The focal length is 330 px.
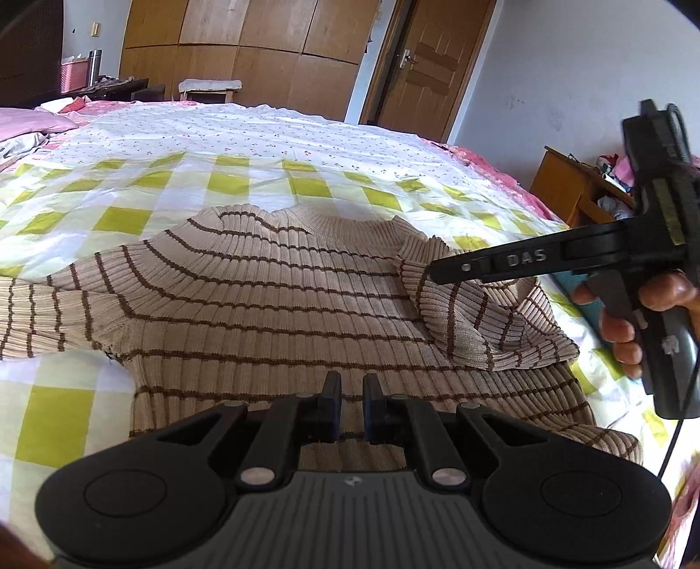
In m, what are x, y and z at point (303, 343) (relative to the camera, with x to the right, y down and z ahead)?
(-0.033, 0.027, 0.219)

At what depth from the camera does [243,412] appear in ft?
0.29

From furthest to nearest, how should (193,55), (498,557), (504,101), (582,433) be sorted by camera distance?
(504,101)
(193,55)
(582,433)
(498,557)

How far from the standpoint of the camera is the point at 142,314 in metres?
0.18

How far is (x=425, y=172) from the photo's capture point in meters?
0.74

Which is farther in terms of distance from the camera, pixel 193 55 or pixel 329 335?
pixel 193 55

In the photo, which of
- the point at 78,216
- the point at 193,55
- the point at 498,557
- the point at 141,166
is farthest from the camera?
the point at 193,55

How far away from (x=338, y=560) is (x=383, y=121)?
297.4 cm

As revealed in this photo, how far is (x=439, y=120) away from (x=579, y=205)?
198.1 cm

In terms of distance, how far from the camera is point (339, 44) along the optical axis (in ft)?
5.59

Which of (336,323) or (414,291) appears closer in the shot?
(336,323)

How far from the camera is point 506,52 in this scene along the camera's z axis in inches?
81.37

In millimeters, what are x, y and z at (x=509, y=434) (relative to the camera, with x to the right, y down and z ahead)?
(42, 35, 76)

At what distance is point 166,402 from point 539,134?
8.780ft

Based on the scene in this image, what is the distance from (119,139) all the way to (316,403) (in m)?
0.78

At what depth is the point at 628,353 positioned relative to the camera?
0.15 m

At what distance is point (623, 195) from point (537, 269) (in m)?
1.47

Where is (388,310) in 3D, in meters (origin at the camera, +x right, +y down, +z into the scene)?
(0.031, 0.005, 0.279)

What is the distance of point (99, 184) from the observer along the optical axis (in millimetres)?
327

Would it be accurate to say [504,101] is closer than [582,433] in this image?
No

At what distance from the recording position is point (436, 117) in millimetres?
2686

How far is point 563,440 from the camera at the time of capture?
0.06 m

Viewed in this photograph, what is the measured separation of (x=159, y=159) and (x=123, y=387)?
1.494 feet
